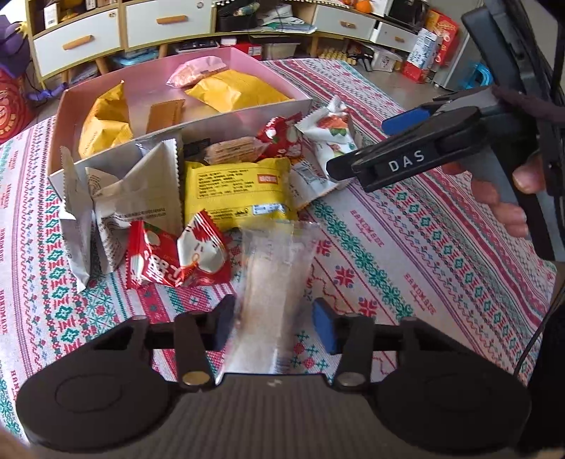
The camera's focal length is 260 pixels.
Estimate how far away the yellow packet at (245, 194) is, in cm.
18.3
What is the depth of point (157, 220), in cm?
15.8
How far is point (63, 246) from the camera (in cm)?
16.4
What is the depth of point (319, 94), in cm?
34.7
